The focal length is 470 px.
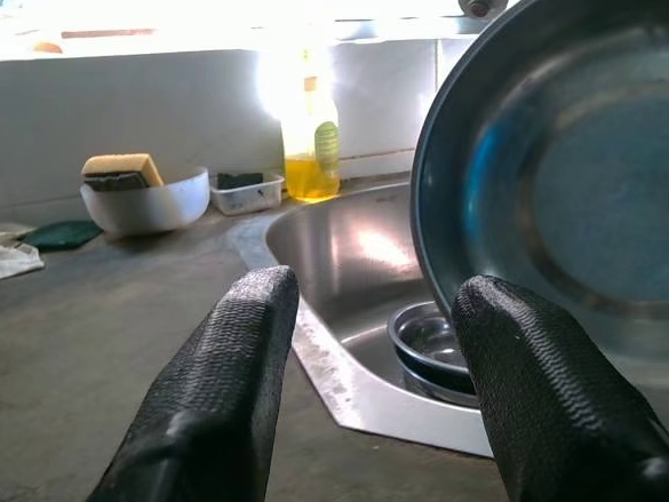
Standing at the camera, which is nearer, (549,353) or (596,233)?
(549,353)

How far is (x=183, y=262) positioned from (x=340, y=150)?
0.322 metres

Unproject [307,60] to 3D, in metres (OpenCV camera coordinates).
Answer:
(-0.033, -0.233, 0.564)

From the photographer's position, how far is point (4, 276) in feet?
1.416

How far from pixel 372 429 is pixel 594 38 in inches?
7.82

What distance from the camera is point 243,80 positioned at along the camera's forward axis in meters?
0.593

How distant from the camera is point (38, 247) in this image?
0.496 m

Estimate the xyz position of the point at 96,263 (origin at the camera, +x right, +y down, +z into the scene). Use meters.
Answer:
(-0.225, 0.012, 0.445)

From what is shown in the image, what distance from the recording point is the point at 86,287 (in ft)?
1.290

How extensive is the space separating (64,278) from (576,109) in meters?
0.417

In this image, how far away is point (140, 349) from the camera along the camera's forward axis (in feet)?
0.959

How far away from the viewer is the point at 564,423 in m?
0.060

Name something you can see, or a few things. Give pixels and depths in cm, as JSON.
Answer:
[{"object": "small steel bowl", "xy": [433, 342], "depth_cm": 50.9}, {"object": "yellow dish-soap bottle", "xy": [310, 143], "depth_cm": 57.7}]

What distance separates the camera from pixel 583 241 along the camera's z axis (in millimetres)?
215

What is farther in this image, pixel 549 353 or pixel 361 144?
pixel 361 144

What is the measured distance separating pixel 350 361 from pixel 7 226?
477 millimetres

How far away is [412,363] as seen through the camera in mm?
437

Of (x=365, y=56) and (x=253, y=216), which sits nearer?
(x=253, y=216)
